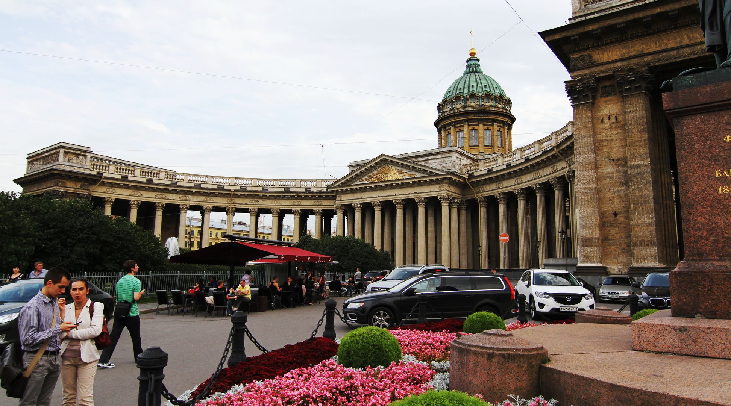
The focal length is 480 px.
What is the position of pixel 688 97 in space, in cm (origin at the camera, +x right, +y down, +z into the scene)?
(437, -143, 651)

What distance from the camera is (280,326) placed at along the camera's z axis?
49.0 feet

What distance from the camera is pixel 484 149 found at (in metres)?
60.9

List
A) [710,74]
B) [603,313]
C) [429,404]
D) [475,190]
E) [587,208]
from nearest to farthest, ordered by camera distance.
[429,404], [710,74], [603,313], [587,208], [475,190]

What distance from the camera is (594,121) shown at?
927 inches

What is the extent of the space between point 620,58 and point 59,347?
25006 millimetres

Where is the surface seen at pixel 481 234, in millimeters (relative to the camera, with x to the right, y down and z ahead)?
(11299, 3095, 46875)

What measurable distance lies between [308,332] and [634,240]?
52.4 feet

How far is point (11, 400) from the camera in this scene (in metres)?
7.17

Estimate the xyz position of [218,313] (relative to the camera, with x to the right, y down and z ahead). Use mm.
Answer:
(-5760, 4318, 18828)

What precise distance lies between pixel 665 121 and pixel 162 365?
85.9 feet

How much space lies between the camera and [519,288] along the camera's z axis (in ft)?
58.7

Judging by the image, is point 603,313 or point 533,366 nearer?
point 533,366

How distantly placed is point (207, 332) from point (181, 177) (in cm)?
4190

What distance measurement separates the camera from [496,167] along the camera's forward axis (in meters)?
44.8

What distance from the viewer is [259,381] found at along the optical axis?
6551mm

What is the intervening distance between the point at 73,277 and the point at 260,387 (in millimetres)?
15541

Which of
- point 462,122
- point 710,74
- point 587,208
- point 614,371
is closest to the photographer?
point 614,371

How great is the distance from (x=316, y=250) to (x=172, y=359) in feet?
98.7

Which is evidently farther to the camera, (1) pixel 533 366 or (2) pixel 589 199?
(2) pixel 589 199

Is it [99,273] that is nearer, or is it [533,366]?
[533,366]

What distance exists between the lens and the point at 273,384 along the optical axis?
20.5ft

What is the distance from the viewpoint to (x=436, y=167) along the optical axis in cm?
4944
